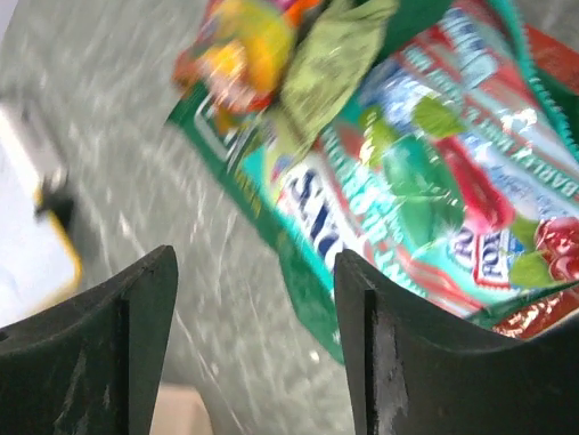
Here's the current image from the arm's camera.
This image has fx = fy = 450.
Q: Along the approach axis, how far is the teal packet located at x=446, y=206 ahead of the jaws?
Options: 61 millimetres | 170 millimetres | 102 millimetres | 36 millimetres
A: 36 millimetres
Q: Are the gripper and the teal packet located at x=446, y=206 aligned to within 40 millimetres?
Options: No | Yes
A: No
